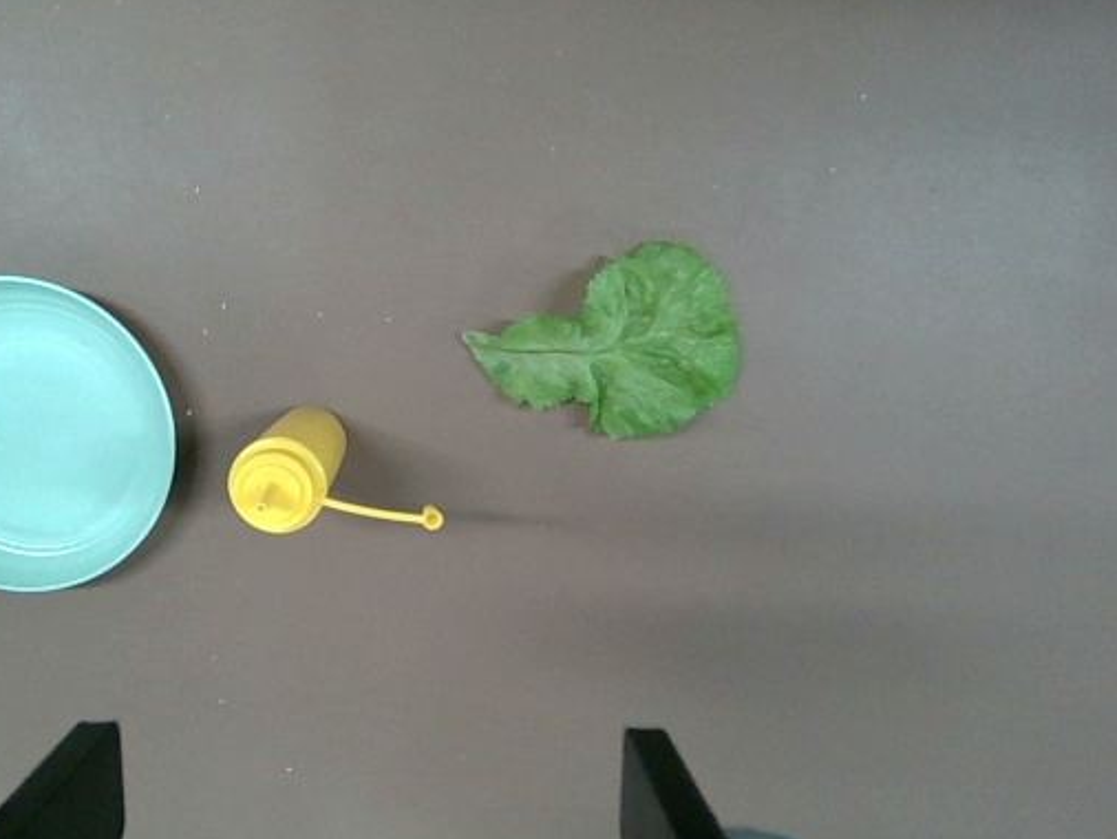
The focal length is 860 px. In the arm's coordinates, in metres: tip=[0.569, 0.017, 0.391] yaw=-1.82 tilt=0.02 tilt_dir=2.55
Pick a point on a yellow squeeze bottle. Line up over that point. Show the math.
Yellow squeeze bottle: at (285, 471)
Where the gripper would land: (417, 446)
Offset right in the picture ~ -0.058 m
Offset up in the picture ~ 0.011 m (as if seen from straight overhead; perspective puts the point's pixel below the landing spot)
Picture right, in the arm's axes = (cos(yaw), sin(yaw)) = (cos(-1.82), sin(-1.82)) = (-0.247, -0.969)
Picture up, in the arm's axes = (-sin(yaw), cos(yaw)) = (0.969, -0.247)
Move = offset right * picture right + offset up * picture up = -0.058 * (-0.247, -0.969) + 0.011 * (0.969, -0.247) = (0.025, 0.053) m
Target = tip + move = (0.569, 0.017) + (0.025, 0.053) = (0.594, 0.070) m
Distance to move = sqrt(0.025**2 + 0.053**2) = 0.059 m
Lined up before moving (within 0.02 m)? 0.059 >= 0.02, so no
